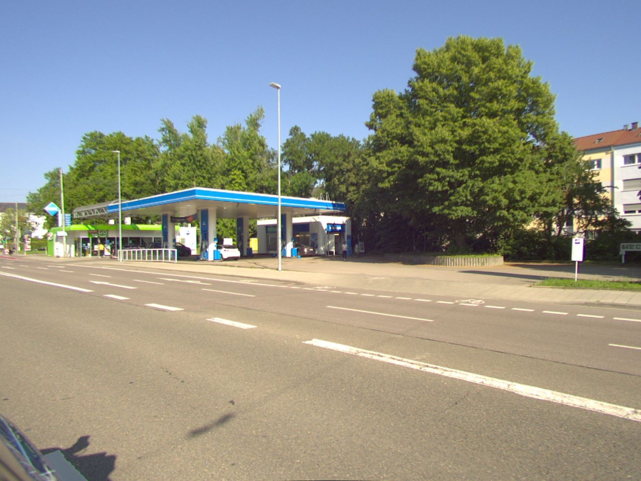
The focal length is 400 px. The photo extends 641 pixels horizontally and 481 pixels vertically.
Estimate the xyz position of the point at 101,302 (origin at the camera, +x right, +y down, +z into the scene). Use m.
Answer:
(-5.89, 1.62, 10.92)

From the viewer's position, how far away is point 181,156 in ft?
206

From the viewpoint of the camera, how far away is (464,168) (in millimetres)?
25003

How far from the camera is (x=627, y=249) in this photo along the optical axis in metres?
27.1

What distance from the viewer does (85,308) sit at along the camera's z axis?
9.79m

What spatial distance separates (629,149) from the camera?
44.4 metres

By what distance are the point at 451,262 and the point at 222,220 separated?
3227cm

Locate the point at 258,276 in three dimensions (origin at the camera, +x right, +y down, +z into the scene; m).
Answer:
(-3.23, 1.83, 20.93)

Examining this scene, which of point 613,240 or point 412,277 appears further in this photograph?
point 613,240

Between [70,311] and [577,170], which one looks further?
[577,170]

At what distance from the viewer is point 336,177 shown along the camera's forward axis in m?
59.9

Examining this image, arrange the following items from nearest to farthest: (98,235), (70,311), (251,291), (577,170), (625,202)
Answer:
(70,311), (251,291), (577,170), (625,202), (98,235)

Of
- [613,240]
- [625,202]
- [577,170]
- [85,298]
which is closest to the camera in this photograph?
[85,298]

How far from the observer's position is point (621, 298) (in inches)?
409

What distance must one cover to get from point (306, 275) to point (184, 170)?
49309mm

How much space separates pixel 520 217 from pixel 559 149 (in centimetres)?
683

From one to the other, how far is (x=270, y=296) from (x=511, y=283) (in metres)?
9.07

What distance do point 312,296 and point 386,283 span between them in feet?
15.3

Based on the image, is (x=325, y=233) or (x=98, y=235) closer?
(x=325, y=233)

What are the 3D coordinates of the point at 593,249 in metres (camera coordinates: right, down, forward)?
(20.86, 0.65, 30.01)

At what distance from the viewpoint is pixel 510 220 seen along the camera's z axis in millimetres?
24937

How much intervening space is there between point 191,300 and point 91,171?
83044 millimetres

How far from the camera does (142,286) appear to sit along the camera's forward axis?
15.5 m
